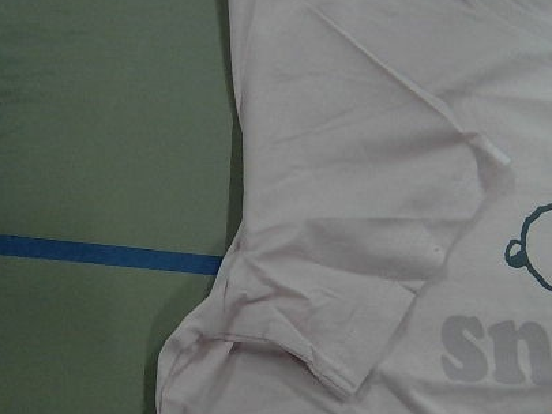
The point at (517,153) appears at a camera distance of 38.1 centimeters.
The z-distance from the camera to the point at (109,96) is 33.2 centimeters.
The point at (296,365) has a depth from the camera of 31.0 centimeters.
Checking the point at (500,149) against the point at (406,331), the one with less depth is the point at (406,331).
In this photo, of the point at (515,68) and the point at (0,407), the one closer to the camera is the point at (0,407).
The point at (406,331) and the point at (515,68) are 18.1 centimeters apart.
